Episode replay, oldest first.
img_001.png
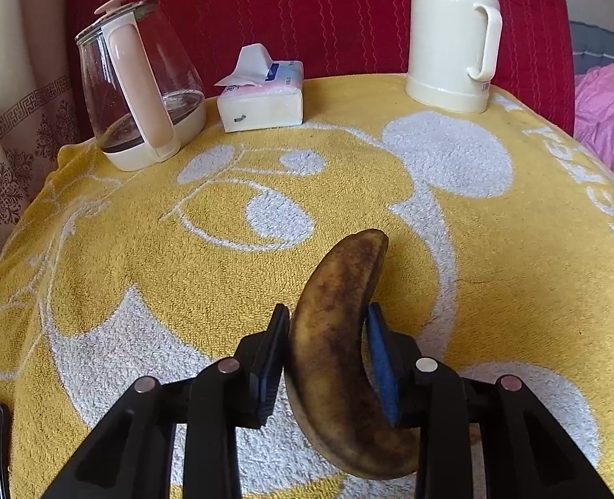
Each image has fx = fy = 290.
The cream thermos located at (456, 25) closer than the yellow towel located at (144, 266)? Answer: no
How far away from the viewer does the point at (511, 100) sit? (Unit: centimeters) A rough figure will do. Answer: roughly 33 centimeters
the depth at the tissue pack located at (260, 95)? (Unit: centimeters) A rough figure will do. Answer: roughly 26 centimeters
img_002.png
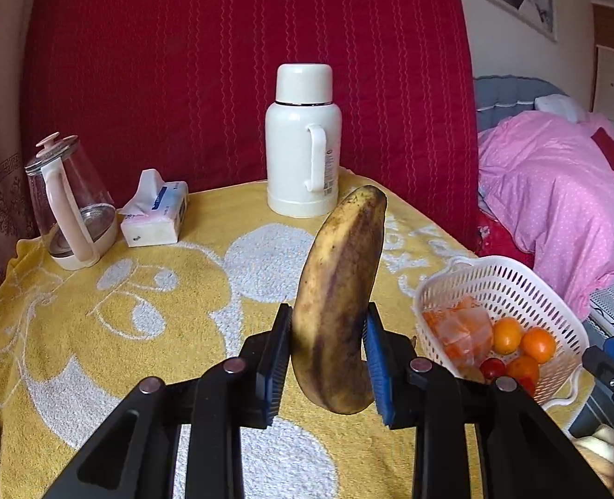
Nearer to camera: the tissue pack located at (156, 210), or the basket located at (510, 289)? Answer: the basket
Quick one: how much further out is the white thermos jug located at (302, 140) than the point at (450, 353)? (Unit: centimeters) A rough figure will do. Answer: roughly 18 centimeters
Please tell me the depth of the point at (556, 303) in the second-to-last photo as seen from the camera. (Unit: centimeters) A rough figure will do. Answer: roughly 12 centimeters
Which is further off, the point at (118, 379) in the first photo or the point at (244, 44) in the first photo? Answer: the point at (244, 44) in the first photo
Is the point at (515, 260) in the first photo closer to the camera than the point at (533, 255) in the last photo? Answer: yes
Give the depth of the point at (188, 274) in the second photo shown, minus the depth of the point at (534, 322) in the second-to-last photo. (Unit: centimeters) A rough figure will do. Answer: 22 centimeters
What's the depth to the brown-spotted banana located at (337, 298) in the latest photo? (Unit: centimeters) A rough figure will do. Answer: roughly 10 centimeters
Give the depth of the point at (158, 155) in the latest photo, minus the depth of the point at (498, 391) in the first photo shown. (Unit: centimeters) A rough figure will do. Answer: 66 centimeters
